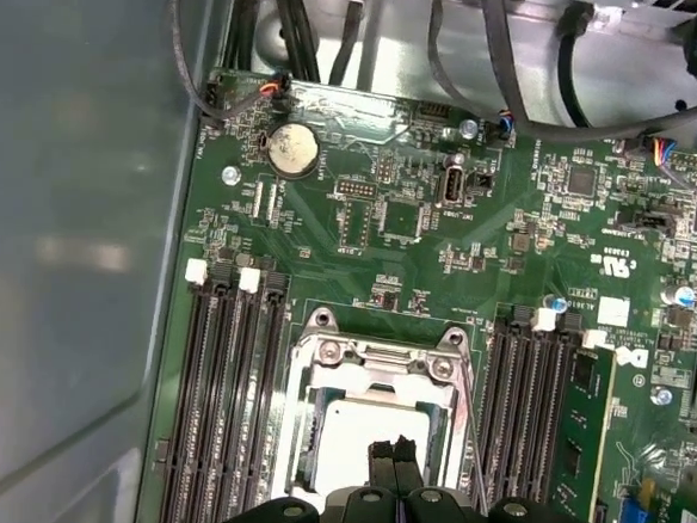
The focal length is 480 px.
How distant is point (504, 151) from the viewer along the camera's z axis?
0.20 metres

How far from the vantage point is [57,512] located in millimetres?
135

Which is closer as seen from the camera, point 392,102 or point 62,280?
point 62,280

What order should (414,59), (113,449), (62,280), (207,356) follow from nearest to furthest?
1. (62,280)
2. (113,449)
3. (207,356)
4. (414,59)

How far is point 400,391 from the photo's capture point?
0.19 metres

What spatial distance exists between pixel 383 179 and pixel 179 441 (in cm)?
13.5

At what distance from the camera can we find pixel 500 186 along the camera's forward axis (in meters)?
0.20

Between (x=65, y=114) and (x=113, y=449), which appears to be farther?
(x=113, y=449)

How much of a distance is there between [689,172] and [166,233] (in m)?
0.22

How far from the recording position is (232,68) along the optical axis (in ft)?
0.68

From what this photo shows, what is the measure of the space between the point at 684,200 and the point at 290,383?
18.6cm

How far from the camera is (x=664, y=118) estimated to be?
0.19 metres

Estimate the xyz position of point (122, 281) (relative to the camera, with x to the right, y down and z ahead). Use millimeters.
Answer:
(-74, 6, 155)

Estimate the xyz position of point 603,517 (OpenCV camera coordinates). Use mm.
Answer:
(104, 104, 189)

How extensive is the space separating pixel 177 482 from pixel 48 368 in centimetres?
9.5

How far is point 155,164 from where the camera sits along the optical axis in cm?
16.6

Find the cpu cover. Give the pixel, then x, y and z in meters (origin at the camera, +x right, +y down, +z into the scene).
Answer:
[382, 358], at (0.014, 0.039, 0.190)

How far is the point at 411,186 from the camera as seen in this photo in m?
0.20
